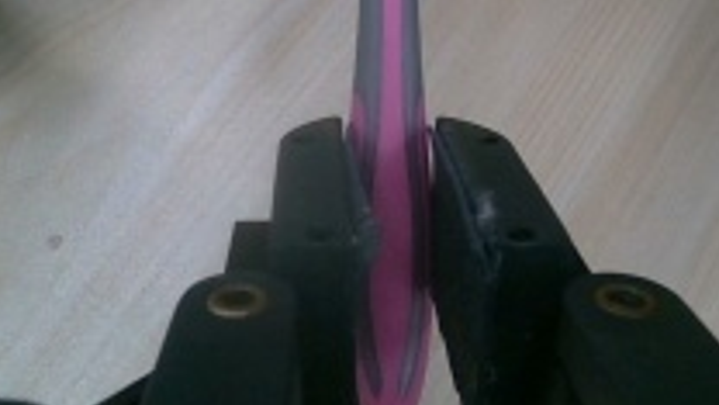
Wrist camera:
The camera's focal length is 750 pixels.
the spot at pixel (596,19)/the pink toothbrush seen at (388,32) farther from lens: the spot at pixel (596,19)
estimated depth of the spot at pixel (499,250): 75 millimeters
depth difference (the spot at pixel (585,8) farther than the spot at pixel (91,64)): 32 millimeters
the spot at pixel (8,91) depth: 176 millimeters
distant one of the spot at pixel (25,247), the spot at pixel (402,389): the spot at pixel (25,247)
